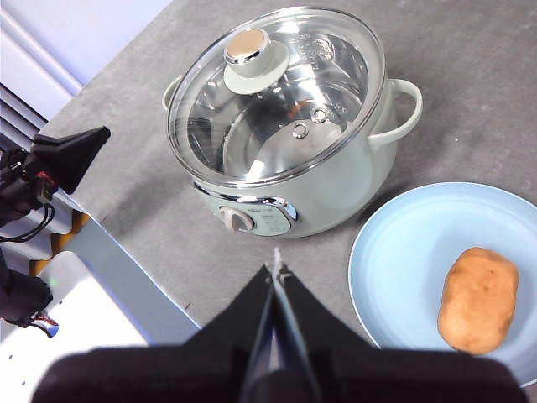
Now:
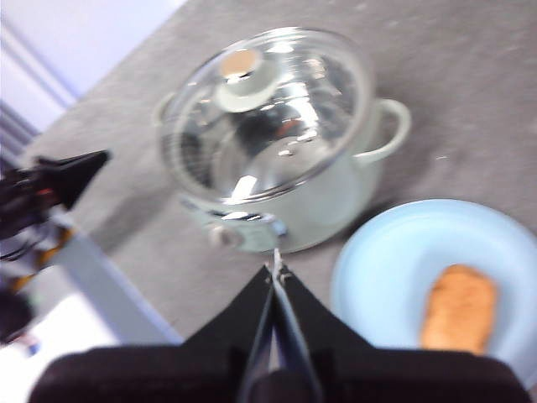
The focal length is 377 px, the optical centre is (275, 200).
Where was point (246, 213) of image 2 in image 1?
[257, 197]
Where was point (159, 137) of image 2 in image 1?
[168, 122]
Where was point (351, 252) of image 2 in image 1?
[366, 236]
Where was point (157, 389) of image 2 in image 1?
on the gripper
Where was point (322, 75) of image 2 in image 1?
[331, 56]
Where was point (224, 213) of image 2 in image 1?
[235, 197]
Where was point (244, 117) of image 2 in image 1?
[253, 99]
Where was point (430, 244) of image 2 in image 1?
[444, 227]
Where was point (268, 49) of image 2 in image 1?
[275, 30]
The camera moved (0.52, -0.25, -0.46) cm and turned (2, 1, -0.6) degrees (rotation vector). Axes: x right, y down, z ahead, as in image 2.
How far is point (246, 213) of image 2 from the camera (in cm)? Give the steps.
Match in image 1: (257, 197)
Lens distortion: small
Corrected for the turn = (257, 197) rotated by (-2, -1, 0.6) degrees = (250, 210)
Shift in x = 250 - 246 = 4 px, too small to triangulate
Estimated depth ≈ 35.9 cm
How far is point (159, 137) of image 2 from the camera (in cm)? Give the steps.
Match in image 1: (168, 122)
Lens distortion: small
Corrected for the turn = (168, 122) rotated by (-2, -1, 0.6) degrees = (162, 134)
Shift in x = 162 - 159 = 3 px, too small to triangulate
Estimated depth ≈ 42.0 cm
